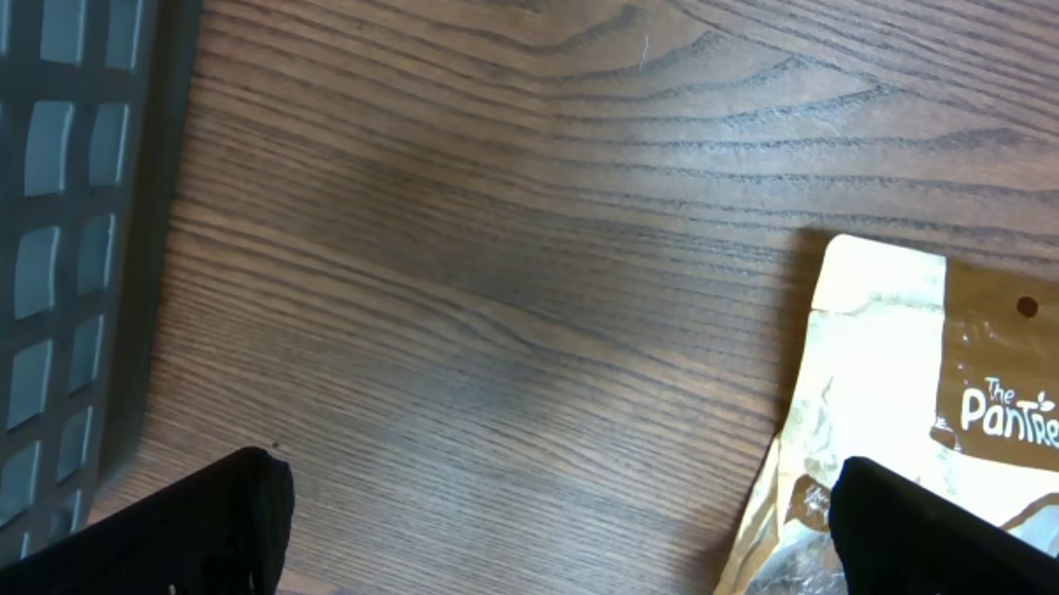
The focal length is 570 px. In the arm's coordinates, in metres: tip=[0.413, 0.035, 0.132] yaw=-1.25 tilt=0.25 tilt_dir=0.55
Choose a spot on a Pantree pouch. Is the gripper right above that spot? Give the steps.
Pantree pouch: pixel (958, 365)
Spot straight below the gripper: (574, 290)
Error right in the picture ≈ 0.134 m
Error up in the picture ≈ -0.016 m
Picture right, in the arm's axes = (cos(yaw), sin(yaw)) = (cos(-1.25), sin(-1.25)) = (0.315, -0.949)
Picture up, in the arm's axes = (-sin(yaw), cos(yaw)) = (0.949, 0.315)
Move = error right * picture right + error up * picture up = 0.134 * (0.315, -0.949) + (-0.016) * (0.949, 0.315) = (0.027, -0.132) m
Target = tip + move = (0.413, 0.035) + (0.027, -0.132) = (0.440, -0.097) m
Distance to move = sqrt(0.027^2 + (-0.132)^2) = 0.135 m
Lined up (within 0.02 m)? 0.135 >= 0.02, so no
